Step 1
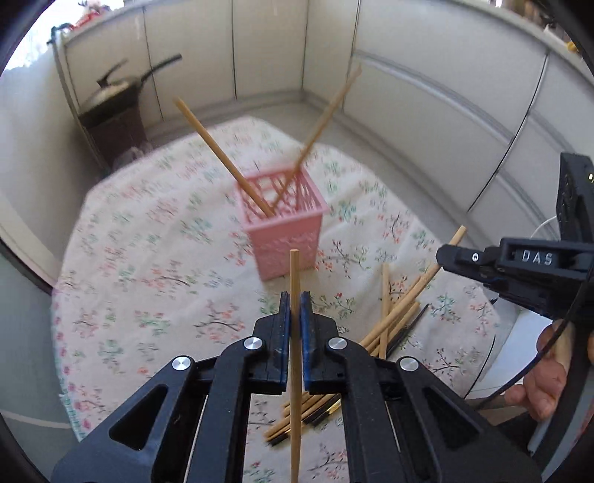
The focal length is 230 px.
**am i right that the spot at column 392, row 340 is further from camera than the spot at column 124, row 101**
No

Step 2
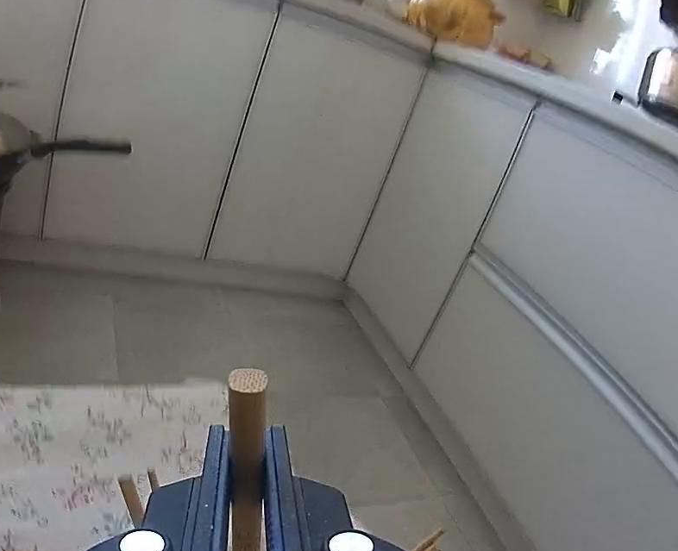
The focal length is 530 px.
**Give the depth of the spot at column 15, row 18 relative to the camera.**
About 82.0 centimeters

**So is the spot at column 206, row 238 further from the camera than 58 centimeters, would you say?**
Yes

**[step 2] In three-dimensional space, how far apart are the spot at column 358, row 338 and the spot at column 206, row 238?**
About 47.7 centimeters

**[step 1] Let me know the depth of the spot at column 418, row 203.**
About 75.7 centimeters

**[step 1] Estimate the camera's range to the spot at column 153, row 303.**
About 23.6 centimeters

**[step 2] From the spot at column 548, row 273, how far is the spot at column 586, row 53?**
About 97.1 centimeters

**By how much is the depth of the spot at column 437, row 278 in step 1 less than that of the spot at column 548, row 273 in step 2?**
61.8 centimeters

